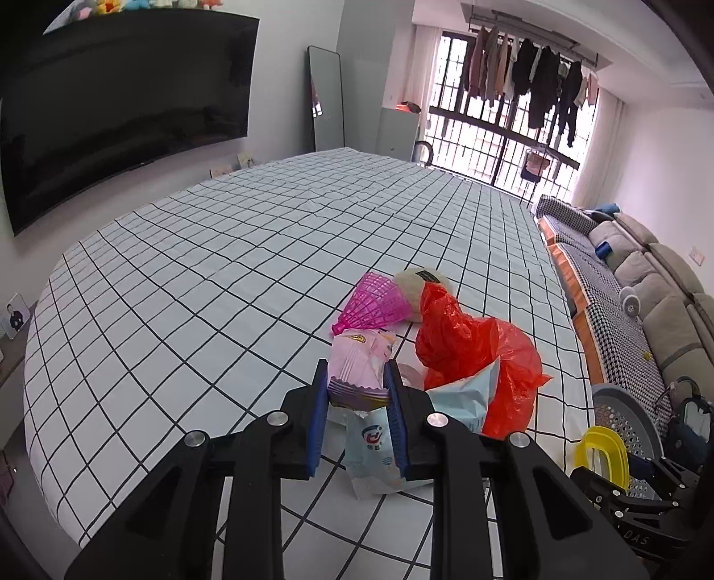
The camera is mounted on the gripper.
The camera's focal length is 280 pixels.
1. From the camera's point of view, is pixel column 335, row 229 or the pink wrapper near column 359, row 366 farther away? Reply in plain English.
Probably pixel column 335, row 229.
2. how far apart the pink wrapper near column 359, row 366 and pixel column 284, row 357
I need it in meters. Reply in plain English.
Just about 0.133 metres.
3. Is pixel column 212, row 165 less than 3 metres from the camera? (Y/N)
Y.
